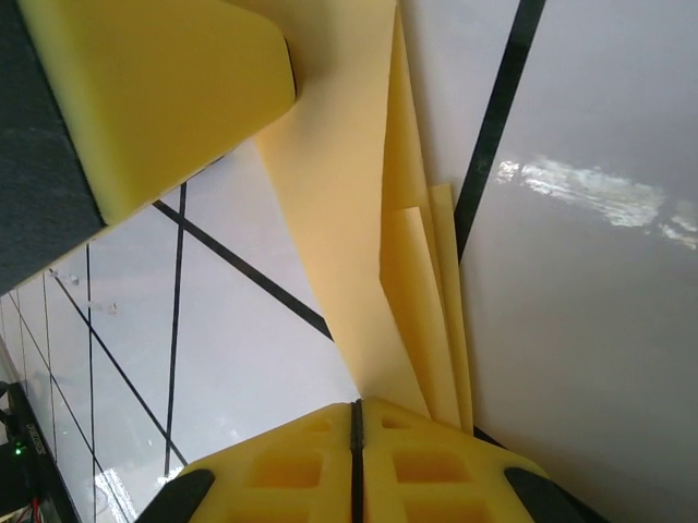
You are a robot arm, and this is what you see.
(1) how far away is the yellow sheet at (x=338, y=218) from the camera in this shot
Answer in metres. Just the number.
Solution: 0.091
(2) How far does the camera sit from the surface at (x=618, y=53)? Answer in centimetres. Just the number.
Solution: 5.6
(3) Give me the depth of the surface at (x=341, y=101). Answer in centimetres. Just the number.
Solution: 8.6
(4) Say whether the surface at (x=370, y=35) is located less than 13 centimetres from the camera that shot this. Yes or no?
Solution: yes
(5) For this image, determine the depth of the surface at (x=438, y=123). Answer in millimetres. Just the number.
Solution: 75
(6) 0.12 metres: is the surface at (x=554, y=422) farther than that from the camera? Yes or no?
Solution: no
